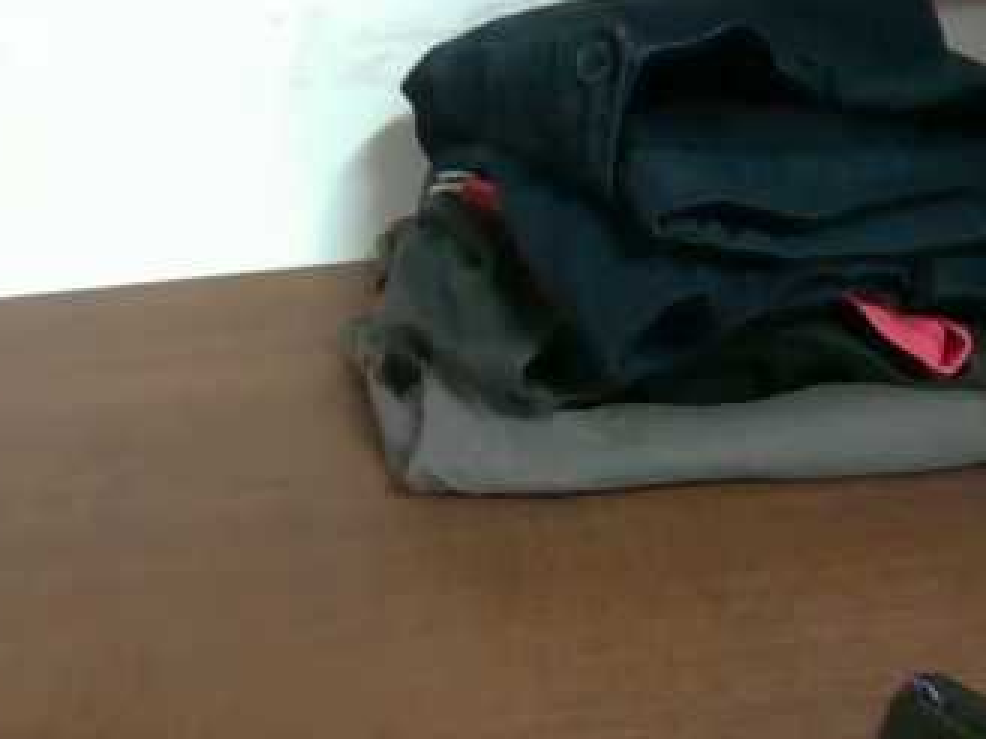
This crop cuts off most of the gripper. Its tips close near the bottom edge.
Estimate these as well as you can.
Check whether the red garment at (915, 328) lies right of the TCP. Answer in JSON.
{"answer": true}
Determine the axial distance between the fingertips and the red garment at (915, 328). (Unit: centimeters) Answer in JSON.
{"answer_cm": 29.3}
